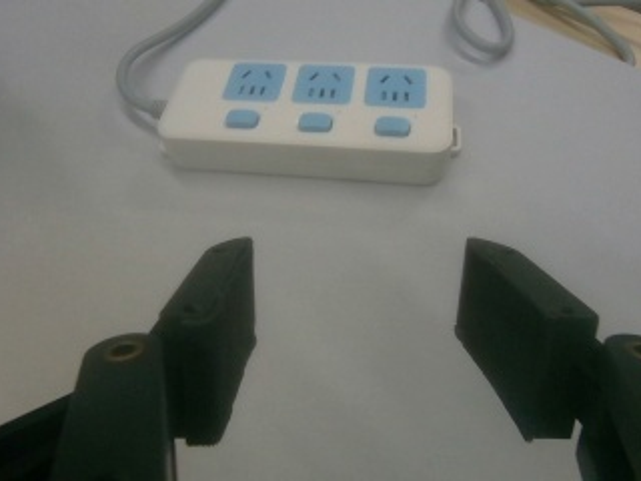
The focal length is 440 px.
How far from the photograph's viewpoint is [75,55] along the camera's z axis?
0.339 m

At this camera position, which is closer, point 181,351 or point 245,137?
point 181,351

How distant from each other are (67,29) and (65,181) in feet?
0.562

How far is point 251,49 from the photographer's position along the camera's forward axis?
329 millimetres

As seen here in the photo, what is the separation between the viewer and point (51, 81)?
1.065 feet

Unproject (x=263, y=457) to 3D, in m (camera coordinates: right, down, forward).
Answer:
(-0.024, 0.092, 0.184)

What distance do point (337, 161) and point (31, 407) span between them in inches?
7.62

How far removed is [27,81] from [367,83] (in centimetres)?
26.1

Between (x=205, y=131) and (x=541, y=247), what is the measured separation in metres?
0.193

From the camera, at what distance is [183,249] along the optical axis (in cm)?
24.0

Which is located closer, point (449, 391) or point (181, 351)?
point (181, 351)

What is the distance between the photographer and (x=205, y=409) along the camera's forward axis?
7.2cm

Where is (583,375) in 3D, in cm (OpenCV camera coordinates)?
(4.3, 2.2, 7.1)

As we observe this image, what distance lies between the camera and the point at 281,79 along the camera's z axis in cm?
26.3

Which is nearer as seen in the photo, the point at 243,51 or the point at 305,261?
the point at 305,261

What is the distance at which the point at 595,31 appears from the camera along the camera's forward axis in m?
0.347

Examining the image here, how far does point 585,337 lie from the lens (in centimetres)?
6.9

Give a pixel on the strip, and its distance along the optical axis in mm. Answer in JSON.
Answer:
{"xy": [305, 121], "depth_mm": 240}
